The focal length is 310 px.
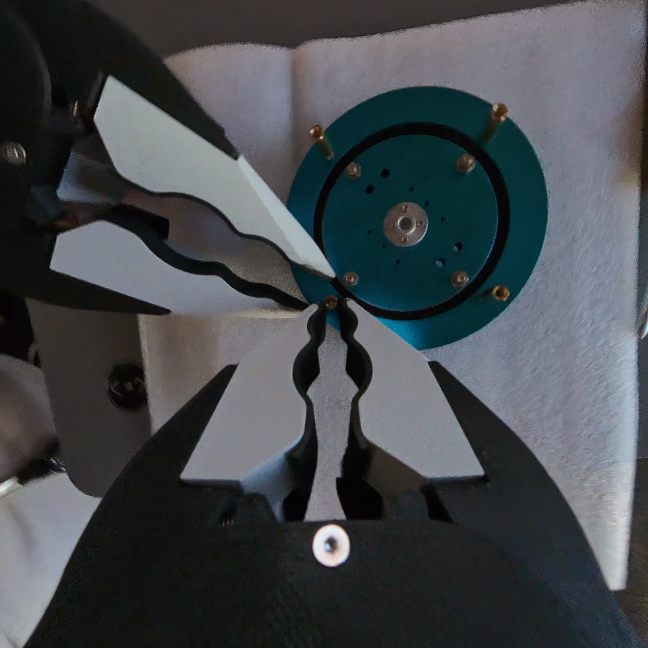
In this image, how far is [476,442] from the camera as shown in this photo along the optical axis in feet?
0.226

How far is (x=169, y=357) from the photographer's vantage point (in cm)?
19.9

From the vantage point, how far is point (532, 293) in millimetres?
159

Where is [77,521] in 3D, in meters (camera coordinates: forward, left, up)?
(0.266, 0.208, -0.169)

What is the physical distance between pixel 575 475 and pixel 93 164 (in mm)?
272

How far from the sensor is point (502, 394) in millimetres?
164

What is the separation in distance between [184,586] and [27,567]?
12.37 inches

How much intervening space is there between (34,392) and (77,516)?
12.0cm

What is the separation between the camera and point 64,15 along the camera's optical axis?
9.1 centimetres

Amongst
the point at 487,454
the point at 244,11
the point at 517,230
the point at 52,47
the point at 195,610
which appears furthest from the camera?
the point at 244,11

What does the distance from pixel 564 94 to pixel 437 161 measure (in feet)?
0.263

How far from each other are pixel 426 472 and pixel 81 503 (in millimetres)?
337

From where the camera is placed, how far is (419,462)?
2.57 inches

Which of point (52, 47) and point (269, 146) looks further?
point (269, 146)

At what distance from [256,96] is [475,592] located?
224mm

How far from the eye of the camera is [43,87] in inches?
3.68

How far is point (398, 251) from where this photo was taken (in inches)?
5.76

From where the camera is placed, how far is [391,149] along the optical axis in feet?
0.474

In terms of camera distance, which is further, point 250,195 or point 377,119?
point 377,119

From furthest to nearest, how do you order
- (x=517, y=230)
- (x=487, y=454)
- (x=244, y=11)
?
(x=244, y=11), (x=517, y=230), (x=487, y=454)

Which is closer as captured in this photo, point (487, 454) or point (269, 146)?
point (487, 454)

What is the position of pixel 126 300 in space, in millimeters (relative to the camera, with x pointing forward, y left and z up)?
(126, 77, 9)

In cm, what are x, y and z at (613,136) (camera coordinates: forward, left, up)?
(14.8, -14.5, 9.3)
